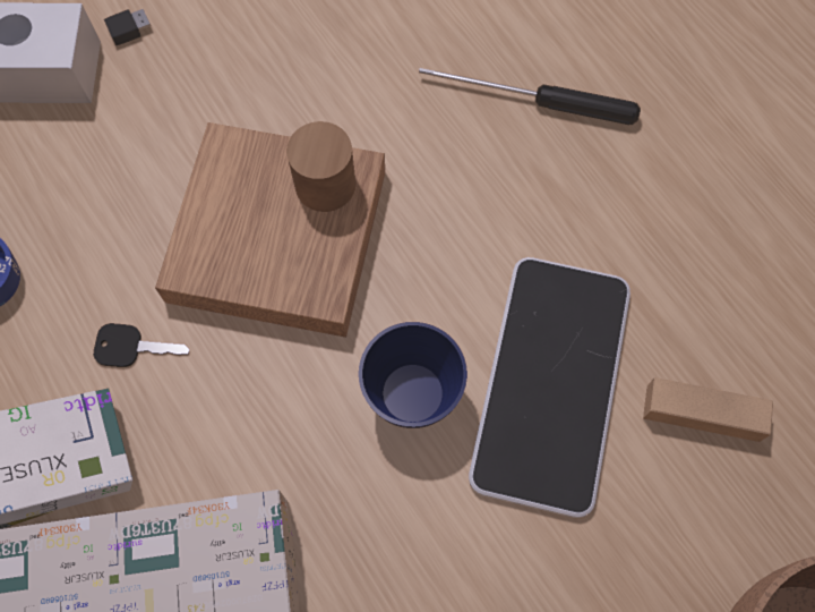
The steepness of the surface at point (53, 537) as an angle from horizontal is 0°.
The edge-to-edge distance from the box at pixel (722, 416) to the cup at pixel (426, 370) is 10.9cm.
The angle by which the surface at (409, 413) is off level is 0°.
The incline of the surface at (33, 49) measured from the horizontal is 0°.
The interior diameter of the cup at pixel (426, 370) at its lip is 5.6cm.
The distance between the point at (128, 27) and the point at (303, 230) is 20.6cm.
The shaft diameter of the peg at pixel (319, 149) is 3.8cm.
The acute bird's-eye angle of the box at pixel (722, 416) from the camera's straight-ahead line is 78°.
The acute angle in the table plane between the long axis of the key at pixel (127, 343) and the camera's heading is 84°.
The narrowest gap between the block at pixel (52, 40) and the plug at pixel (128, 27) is 0.8cm.
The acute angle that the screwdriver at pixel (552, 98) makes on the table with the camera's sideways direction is 14°.
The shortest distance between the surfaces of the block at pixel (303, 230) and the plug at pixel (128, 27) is 10.1cm.
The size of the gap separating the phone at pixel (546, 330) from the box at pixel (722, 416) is 2.0cm.
